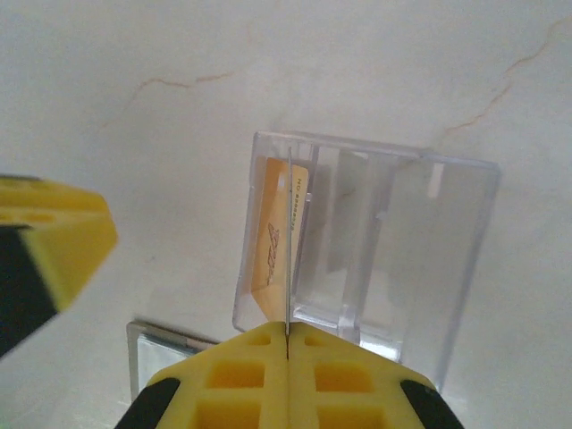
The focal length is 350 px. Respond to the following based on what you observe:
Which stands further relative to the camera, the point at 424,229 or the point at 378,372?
the point at 424,229

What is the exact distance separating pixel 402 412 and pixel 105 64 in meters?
0.287

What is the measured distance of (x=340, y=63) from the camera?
0.612 feet

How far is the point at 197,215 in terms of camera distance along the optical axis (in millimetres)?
240

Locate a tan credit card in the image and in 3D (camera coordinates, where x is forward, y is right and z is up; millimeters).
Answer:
[273, 250], at (184, -6, -19)

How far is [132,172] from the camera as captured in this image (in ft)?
0.849

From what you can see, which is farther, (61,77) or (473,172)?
(61,77)

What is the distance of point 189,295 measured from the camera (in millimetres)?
254

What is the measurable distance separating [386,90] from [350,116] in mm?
22

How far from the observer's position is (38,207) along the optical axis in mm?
159

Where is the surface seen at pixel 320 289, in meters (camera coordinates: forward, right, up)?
(0.210, 0.022, -0.045)

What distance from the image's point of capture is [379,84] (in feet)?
0.591

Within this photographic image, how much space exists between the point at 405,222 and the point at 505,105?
0.231 feet

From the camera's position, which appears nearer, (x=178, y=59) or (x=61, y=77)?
(x=178, y=59)

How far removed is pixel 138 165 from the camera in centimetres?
25.6

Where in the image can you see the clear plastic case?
(357, 250)

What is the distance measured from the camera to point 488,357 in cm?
17.8

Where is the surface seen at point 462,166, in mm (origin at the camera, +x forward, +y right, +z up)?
(170, 87, 23)

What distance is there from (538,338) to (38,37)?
1.292 feet
